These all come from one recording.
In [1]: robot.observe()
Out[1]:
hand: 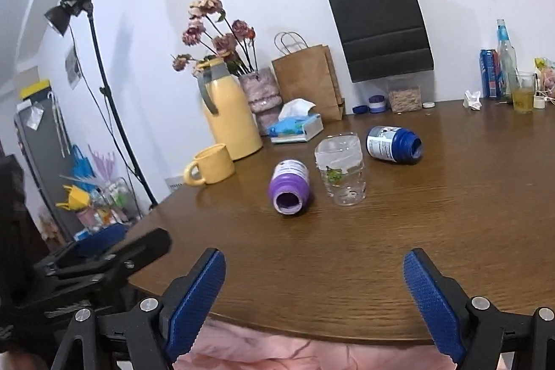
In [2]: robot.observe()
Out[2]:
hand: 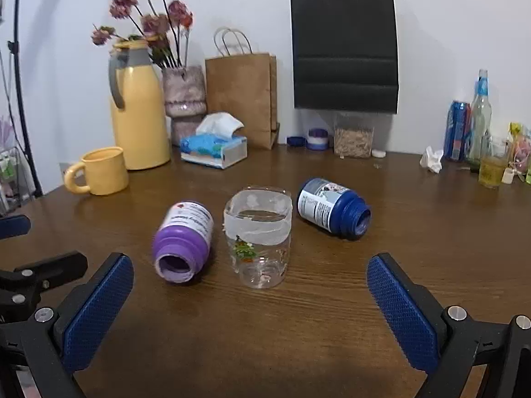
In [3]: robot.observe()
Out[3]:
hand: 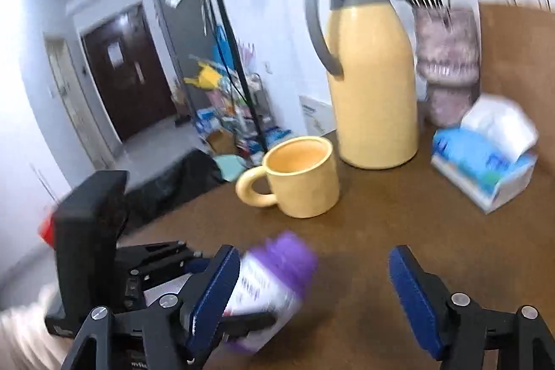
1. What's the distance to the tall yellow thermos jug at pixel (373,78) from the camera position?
Roughly 324mm.
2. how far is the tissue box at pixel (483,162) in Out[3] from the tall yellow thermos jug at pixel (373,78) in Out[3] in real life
About 182mm apart.
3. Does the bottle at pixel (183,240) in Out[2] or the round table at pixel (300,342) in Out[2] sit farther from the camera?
Farther: the bottle
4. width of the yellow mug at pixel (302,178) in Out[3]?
Approximately 138mm.
